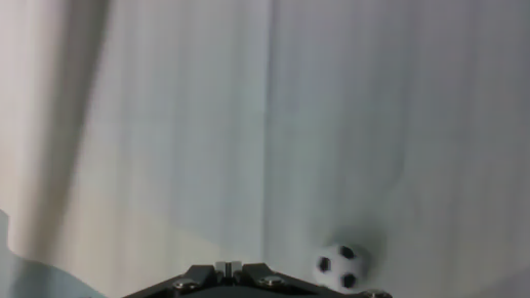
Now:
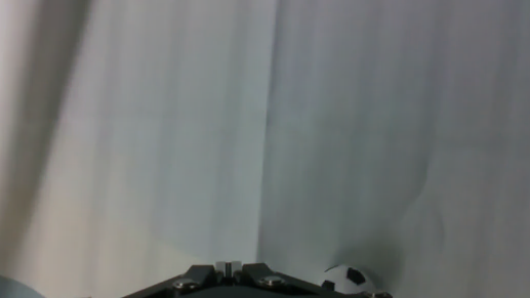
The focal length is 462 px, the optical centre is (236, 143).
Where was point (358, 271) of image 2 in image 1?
[349, 248]
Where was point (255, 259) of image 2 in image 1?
[261, 242]
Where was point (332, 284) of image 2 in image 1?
[327, 259]
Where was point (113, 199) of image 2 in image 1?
[136, 195]
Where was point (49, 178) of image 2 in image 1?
[80, 179]
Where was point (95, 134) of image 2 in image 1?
[119, 140]
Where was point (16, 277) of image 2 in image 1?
[56, 264]
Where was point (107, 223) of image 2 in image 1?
[132, 216]
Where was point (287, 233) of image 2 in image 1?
[287, 220]
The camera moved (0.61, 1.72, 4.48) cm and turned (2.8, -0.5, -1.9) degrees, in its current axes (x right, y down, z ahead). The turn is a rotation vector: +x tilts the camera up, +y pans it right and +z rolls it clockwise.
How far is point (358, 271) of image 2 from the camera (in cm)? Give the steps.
Match in image 1: (349, 248)
Lens distortion: small
Corrected for the turn = (349, 248) rotated by (-2.8, 0.5, 1.9) degrees = (351, 276)
Shift in x = 351 − 358 = -7 px, too small to triangulate
Depth by eye ≈ 27.7 cm
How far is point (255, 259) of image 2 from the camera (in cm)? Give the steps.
Match in image 1: (261, 242)
Lens distortion: small
Corrected for the turn = (261, 242) rotated by (-2.8, 0.5, 1.9) degrees = (262, 267)
Shift in y = 267 − 259 = 8 px, too small to triangulate
Depth by eye ≈ 28.8 cm
